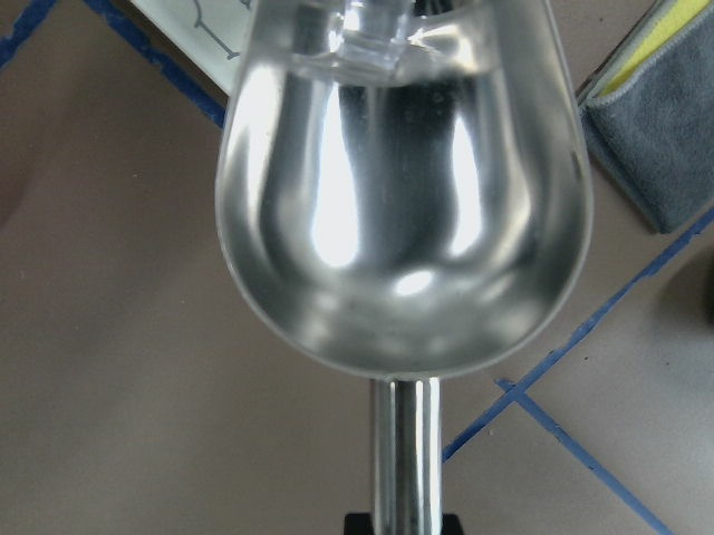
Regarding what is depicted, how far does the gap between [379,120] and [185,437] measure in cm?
30.3

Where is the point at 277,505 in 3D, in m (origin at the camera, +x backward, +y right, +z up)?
(-0.397, -0.062, -0.185)

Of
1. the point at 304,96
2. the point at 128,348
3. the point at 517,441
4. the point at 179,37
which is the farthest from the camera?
the point at 517,441

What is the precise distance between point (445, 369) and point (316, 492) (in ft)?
1.040

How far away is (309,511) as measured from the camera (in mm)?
404

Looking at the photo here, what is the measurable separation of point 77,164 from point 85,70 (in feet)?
0.172

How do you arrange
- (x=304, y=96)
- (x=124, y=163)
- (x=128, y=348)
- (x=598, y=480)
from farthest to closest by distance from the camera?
(x=598, y=480), (x=128, y=348), (x=124, y=163), (x=304, y=96)

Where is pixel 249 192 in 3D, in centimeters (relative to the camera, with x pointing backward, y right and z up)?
(-13.9, -2.9, 2.0)

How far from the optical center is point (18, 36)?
27.4cm

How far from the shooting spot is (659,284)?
15.26 inches

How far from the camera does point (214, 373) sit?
35.4 cm

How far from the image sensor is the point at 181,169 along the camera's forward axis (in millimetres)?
308

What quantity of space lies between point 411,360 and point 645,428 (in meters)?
0.398

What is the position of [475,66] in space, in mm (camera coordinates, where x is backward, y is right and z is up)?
(-155, 35, 60)

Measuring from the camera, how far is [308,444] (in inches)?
15.12

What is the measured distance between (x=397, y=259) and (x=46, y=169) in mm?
256

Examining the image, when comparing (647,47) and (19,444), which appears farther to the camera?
(19,444)

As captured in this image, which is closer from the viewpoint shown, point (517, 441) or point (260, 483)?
point (260, 483)

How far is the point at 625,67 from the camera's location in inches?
12.71

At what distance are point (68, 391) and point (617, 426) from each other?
0.417m

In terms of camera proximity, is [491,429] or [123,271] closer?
[123,271]

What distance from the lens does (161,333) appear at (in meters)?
0.339

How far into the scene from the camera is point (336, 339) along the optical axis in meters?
0.128
